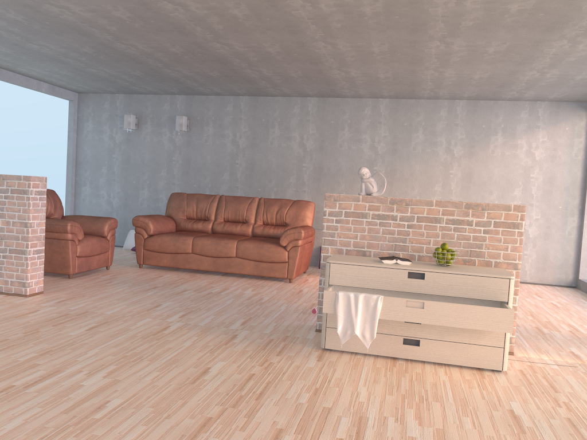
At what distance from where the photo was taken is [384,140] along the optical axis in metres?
7.30

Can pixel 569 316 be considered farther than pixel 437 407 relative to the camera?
Yes

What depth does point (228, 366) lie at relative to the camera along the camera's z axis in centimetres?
299

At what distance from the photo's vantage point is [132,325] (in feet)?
12.3

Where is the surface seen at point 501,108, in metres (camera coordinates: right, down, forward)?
(2.83, -1.52, 6.94)

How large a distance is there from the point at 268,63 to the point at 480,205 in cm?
309

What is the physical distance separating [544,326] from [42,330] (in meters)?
4.09

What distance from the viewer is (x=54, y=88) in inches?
307

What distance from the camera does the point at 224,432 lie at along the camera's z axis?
2.18 m

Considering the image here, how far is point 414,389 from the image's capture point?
281 cm

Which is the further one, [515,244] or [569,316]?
[569,316]

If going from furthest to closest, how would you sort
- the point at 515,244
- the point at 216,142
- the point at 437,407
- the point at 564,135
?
the point at 216,142, the point at 564,135, the point at 515,244, the point at 437,407

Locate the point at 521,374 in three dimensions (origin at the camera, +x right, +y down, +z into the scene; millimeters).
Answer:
(1426, 964, 3172)

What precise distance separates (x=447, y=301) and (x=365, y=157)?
426 centimetres

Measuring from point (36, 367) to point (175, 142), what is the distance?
5604 mm

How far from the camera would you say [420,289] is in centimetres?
325

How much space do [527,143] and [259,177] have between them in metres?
3.79

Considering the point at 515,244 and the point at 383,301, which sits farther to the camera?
the point at 515,244

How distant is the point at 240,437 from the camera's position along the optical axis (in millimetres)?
2144

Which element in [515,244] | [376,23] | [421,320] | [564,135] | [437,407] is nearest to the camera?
[437,407]

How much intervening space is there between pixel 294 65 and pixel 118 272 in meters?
3.12

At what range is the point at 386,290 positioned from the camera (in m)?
3.31

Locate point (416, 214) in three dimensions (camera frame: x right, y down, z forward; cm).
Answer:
(89, -4, 368)
